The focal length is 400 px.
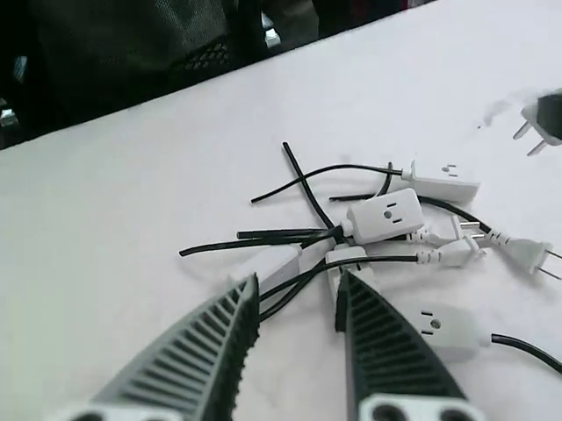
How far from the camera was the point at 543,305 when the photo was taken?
250mm

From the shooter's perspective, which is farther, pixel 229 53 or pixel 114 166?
pixel 229 53

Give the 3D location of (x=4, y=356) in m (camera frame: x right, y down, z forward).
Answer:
(-0.195, 0.103, 0.279)

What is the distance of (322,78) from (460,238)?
0.25 metres

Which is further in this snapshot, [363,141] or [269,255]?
[363,141]

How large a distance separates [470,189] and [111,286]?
0.28 metres

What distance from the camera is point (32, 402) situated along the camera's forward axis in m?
0.26

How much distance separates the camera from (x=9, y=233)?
35.5 centimetres

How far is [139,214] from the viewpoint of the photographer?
348 millimetres

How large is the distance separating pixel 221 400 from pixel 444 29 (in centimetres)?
50.9

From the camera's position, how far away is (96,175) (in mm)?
390

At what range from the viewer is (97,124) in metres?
0.45

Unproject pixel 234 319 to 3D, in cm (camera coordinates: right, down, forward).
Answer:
(-1.3, 2.9, 10.5)

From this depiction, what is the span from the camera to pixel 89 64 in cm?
62.2

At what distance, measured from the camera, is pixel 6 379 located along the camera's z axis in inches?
10.55

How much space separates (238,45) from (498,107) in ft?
1.69

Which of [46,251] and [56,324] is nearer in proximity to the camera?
[56,324]

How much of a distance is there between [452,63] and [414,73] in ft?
0.14

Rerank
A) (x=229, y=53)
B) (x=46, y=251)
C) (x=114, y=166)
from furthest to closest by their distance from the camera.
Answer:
(x=229, y=53) → (x=114, y=166) → (x=46, y=251)

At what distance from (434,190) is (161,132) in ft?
0.92

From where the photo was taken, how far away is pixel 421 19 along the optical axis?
19.42 inches

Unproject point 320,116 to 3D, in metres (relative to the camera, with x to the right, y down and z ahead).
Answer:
(0.040, -0.096, 0.400)

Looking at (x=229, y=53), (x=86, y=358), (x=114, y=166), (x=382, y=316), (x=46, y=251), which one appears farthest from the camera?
(x=229, y=53)
